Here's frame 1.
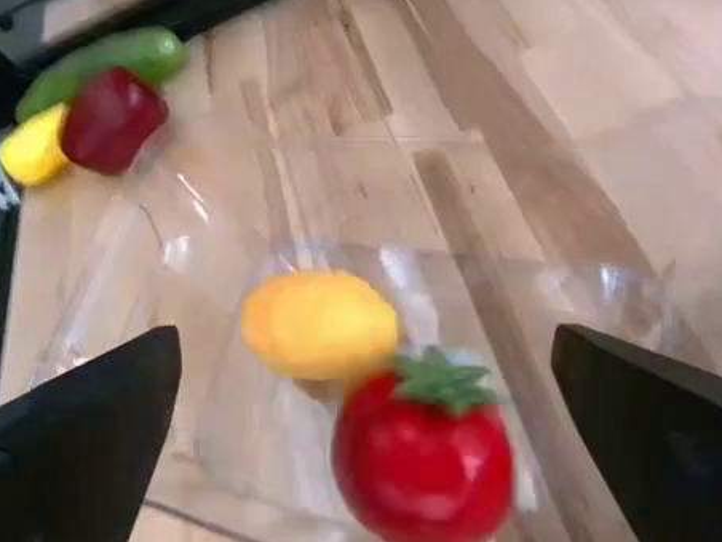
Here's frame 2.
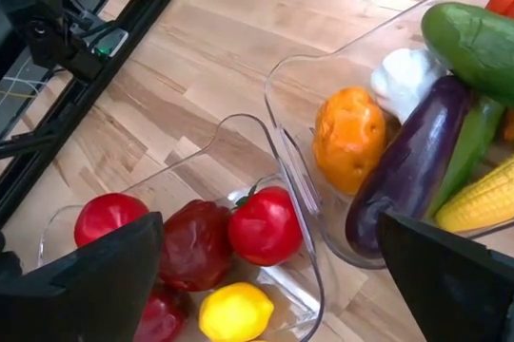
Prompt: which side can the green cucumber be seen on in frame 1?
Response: Left

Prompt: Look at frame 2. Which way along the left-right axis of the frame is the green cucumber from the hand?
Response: Right

